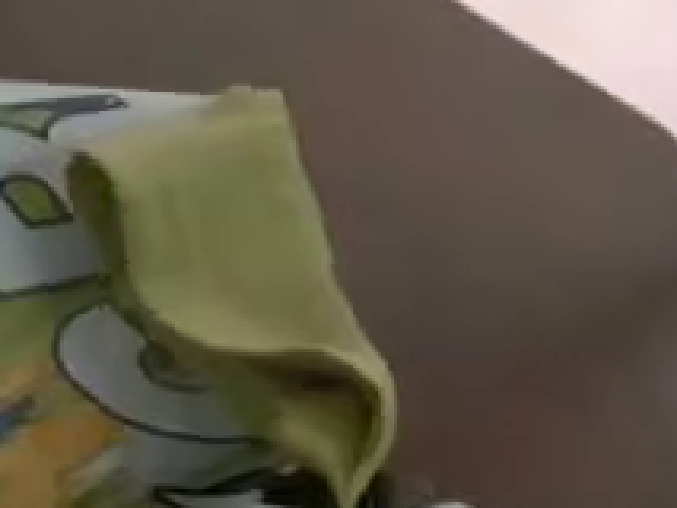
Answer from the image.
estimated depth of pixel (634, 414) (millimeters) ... 511
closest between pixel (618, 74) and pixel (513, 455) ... pixel (513, 455)
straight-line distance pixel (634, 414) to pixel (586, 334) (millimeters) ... 44
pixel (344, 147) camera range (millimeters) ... 461
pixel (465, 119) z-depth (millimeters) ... 564
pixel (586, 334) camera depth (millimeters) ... 521
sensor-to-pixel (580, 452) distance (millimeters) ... 457
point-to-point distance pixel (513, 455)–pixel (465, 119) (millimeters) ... 210
